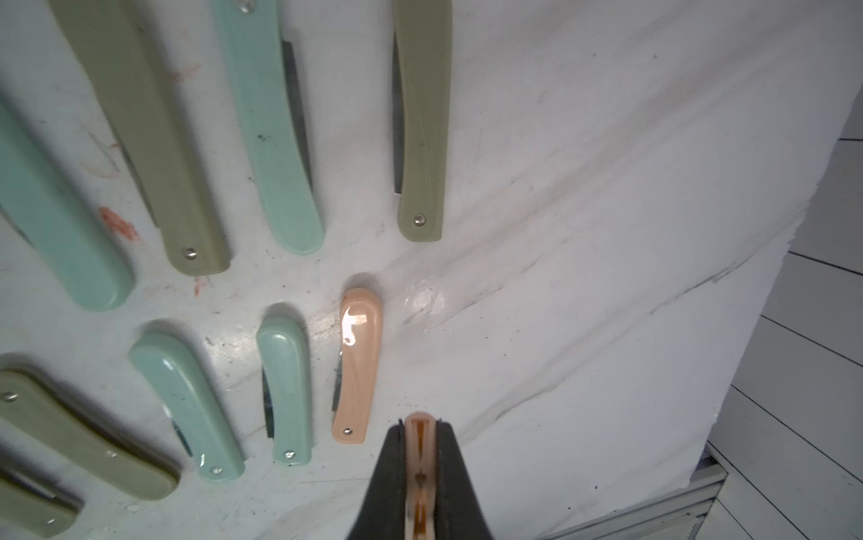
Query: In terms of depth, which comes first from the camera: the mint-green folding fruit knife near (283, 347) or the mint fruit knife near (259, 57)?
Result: The mint fruit knife is nearer the lens.
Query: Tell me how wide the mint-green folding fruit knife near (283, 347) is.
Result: Something like 1.0 inches.
